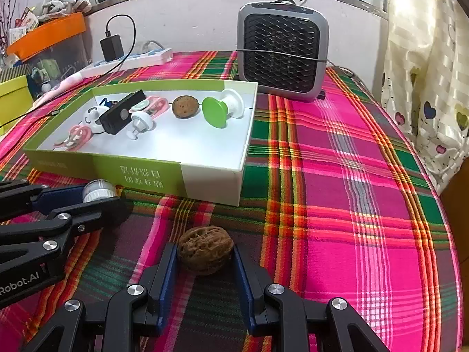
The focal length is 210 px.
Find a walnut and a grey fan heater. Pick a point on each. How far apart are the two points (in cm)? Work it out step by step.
Walnut: pixel (203, 248), depth ≈ 10.7 cm
Grey fan heater: pixel (282, 38), depth ≈ 18.7 cm
Offset in the image plane ≈ 23.0 cm
Depth offset = 18.7 - 10.7 = 8.0 cm
Straight-line distance = sqrt(offset in the image plane^2 + depth offset^2) = sqrt(23.0^2 + 8.0^2) = 24.4 cm
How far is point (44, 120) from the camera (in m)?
0.303
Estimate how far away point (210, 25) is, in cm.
44.5
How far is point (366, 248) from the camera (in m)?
0.115
